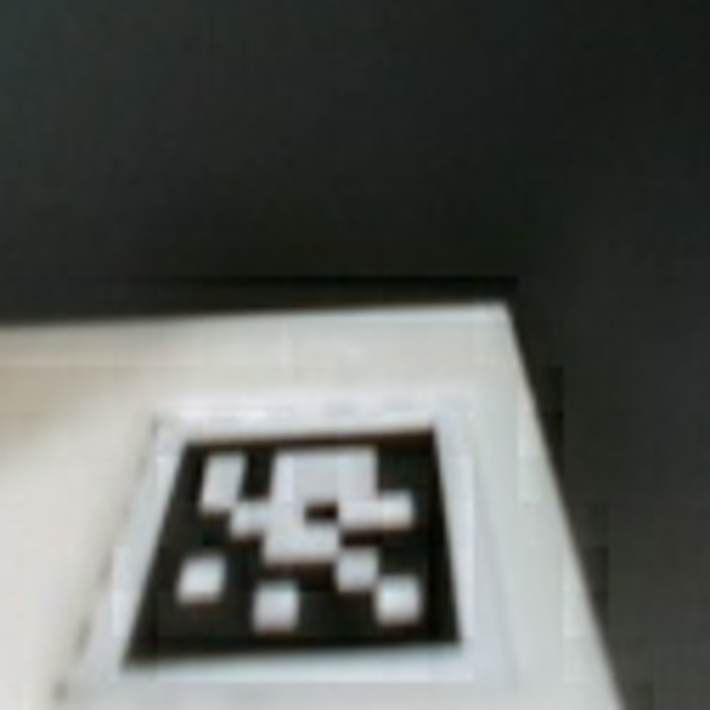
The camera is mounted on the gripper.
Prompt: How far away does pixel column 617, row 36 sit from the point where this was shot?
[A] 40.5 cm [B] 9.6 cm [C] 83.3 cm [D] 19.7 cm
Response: B

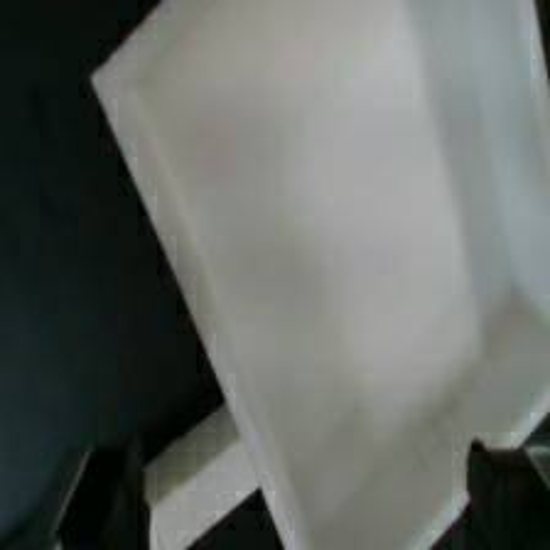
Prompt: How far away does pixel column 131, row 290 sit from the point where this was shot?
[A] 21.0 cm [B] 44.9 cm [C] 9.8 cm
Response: A

